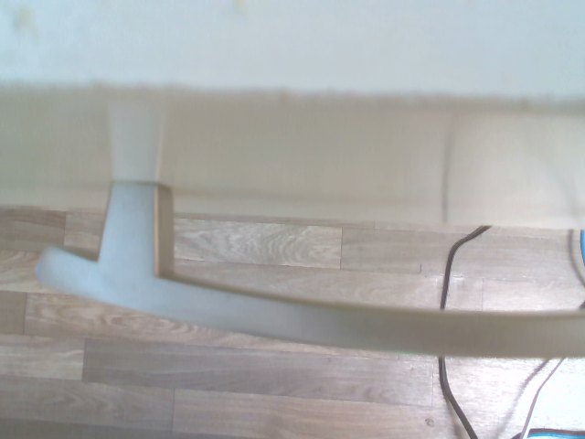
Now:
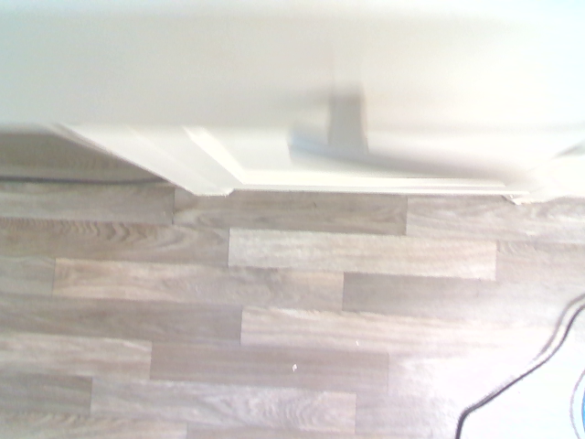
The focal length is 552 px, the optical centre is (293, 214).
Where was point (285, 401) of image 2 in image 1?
[267, 234]
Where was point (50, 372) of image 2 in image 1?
[22, 205]
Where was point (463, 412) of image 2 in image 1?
[453, 244]
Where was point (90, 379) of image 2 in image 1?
[64, 212]
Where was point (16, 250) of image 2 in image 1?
out of view
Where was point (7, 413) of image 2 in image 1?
out of view
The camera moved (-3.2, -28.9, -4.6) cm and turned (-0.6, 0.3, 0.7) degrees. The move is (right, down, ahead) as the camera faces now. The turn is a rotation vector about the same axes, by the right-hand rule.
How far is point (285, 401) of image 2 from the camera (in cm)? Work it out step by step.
In image 1: (267, 234)
Lens distortion: small
Corrected for the turn = (267, 234) rotated by (0.6, -0.3, -0.7) degrees = (264, 229)
Shift in y = 229 − 401 = -172 px
Pixels from centre = 229 − 214 = 15 px
Depth = (focal length × move down − pixels from centre × move ahead) / shift = (552 × (-28.9) − 15 × (-4.6)) / (-172) = (-15952.8 − (-69)) / (-172) = -15883.8 / (-172) = 92.3 cm
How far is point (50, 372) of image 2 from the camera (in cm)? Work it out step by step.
In image 1: (22, 205)
Lens distortion: small
Corrected for the turn = (22, 205) rotated by (0.6, -0.3, -0.7) degrees = (18, 203)
Shift in y = 203 − 372 = -169 px
Pixels from centre = 203 − 214 = -11 px
Depth = (focal length × move down − pixels from centre × move ahead) / shift = (552 × (-28.9) − (-11) × (-4.6)) / (-169) = (-15952.8 − 50.6) / (-169) = -16003.4 / (-169) = 94.7 cm
